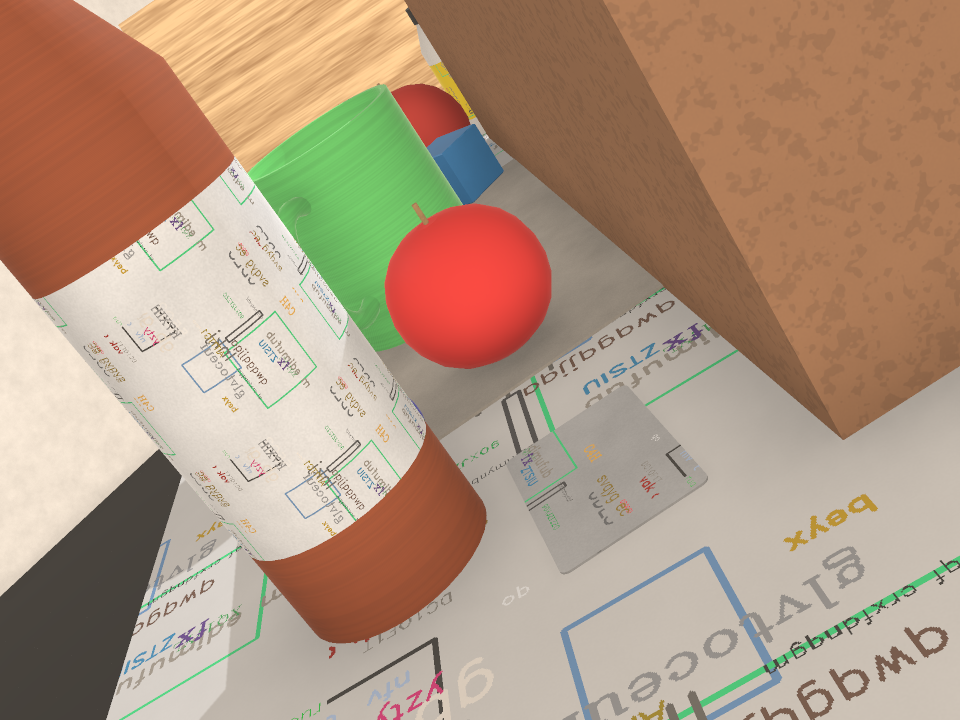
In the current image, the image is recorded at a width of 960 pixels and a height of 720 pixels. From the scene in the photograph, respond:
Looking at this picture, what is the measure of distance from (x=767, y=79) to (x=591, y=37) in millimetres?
52

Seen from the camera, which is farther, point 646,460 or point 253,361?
point 646,460

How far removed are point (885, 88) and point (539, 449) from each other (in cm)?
18.3

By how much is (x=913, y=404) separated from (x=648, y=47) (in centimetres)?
12.7

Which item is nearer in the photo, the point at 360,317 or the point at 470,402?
the point at 470,402

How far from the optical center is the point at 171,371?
1.096 ft

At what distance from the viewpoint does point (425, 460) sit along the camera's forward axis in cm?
37.7

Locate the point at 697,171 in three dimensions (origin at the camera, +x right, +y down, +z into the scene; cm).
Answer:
(5.6, -4.8, 28.9)

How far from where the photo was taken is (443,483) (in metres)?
0.381

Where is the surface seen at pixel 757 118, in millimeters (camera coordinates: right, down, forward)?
(71, -61, 287)

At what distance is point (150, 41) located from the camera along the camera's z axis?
1.120 m

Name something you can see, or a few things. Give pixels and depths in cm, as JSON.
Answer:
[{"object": "mug", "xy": [355, 199], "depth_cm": 56.1}, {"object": "card", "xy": [602, 477], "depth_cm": 37.7}]

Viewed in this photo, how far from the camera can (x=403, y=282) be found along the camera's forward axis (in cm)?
47.6

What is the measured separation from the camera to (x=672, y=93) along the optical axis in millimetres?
282

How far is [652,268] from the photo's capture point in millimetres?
473

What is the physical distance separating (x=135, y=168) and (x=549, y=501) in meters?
0.171

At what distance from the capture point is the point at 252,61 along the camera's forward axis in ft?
3.730

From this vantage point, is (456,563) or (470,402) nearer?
(456,563)
